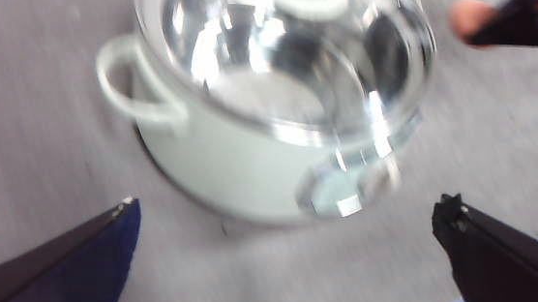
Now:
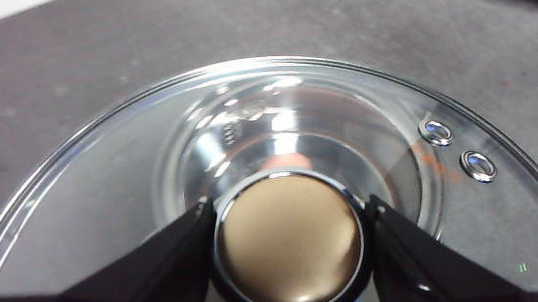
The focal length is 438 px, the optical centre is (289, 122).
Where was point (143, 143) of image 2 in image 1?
out of view
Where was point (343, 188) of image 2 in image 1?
moved
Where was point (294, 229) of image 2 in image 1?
out of view
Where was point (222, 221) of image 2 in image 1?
moved
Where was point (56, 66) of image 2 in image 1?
out of view
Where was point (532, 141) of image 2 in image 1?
[486, 89]
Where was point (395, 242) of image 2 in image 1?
on the gripper
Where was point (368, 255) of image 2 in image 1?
on the gripper
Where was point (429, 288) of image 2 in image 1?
on the gripper
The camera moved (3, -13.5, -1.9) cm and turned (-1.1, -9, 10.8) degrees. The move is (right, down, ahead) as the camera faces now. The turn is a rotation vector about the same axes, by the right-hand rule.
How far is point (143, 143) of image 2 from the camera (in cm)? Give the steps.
Same point in image 1: out of view, so can't triangulate
Depth by eye ≈ 19.9 cm
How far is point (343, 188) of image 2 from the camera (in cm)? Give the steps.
Same point in image 1: it moved, so can't triangulate
Depth by eye ≈ 11.7 cm
